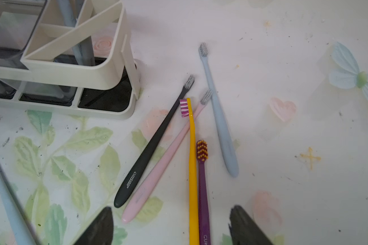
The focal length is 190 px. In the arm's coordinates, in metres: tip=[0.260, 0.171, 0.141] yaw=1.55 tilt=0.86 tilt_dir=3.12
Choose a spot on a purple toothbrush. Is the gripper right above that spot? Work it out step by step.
Purple toothbrush: at (203, 193)
Spot straight below the gripper: (171, 201)
Offset right in the image: about 0.038 m
Offset up in the image: about 0.008 m
Image right, in the arm's axes = (cos(yaw), sin(yaw)) = (cos(1.55), sin(1.55)) = (0.021, 1.000)
Image up, in the arm's axes = (-sin(yaw), cos(yaw)) = (-1.000, 0.021)
Move = offset right * image right + offset up * image up = 0.038 * (0.021, 1.000) + 0.008 * (-1.000, 0.021) = (-0.007, 0.038) m
Goal = tip + move = (0.260, 0.171) + (-0.007, 0.038) = (0.253, 0.209) m
Distance to move = sqrt((-0.007)^2 + 0.038^2) = 0.039 m
Lined up (within 0.02 m)? 0.039 >= 0.02, so no
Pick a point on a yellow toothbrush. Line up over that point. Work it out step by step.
Yellow toothbrush: at (192, 177)
Spot straight below the gripper: (171, 201)
Offset right in the image: about 0.025 m
Offset up in the image: about 0.024 m
Image right, in the arm's axes = (cos(yaw), sin(yaw)) = (cos(1.55), sin(1.55)) = (0.021, 1.000)
Image up, in the arm's axes = (-sin(yaw), cos(yaw)) = (-1.000, 0.021)
Move = offset right * image right + offset up * image up = 0.025 * (0.021, 1.000) + 0.024 * (-1.000, 0.021) = (-0.023, 0.026) m
Goal = tip + move = (0.260, 0.171) + (-0.023, 0.026) = (0.237, 0.197) m
Distance to move = sqrt((-0.023)^2 + 0.026^2) = 0.035 m
Lined up to begin with (within 0.02 m)? 0.035 >= 0.02, so no
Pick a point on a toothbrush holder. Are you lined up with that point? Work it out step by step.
Toothbrush holder: at (69, 71)
Spot straight below the gripper: (171, 201)
Offset right in the image: about -0.088 m
Offset up in the image: about 0.095 m
Image right, in the arm's axes = (cos(yaw), sin(yaw)) = (cos(1.55), sin(1.55)) = (0.021, 1.000)
Image up, in the arm's axes = (-sin(yaw), cos(yaw)) = (-1.000, 0.021)
Move = offset right * image right + offset up * image up = -0.088 * (0.021, 1.000) + 0.095 * (-1.000, 0.021) = (-0.097, -0.086) m
Goal = tip + move = (0.260, 0.171) + (-0.097, -0.086) = (0.163, 0.085) m
Distance to move = sqrt((-0.097)^2 + (-0.086)^2) = 0.130 m
Lined up (within 0.02 m)? 0.130 >= 0.02, so no
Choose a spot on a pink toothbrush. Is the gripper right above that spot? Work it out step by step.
Pink toothbrush: at (167, 157)
Spot straight below the gripper: (171, 201)
Offset right in the image: about -0.006 m
Offset up in the image: about 0.045 m
Image right, in the arm's axes = (cos(yaw), sin(yaw)) = (cos(1.55), sin(1.55)) = (0.021, 1.000)
Image up, in the arm's axes = (-sin(yaw), cos(yaw)) = (-1.000, 0.021)
Move = offset right * image right + offset up * image up = -0.006 * (0.021, 1.000) + 0.045 * (-1.000, 0.021) = (-0.045, -0.005) m
Goal = tip + move = (0.260, 0.171) + (-0.045, -0.005) = (0.215, 0.166) m
Distance to move = sqrt((-0.045)^2 + (-0.005)^2) = 0.045 m
Lined up (within 0.02 m)? 0.045 >= 0.02, so no
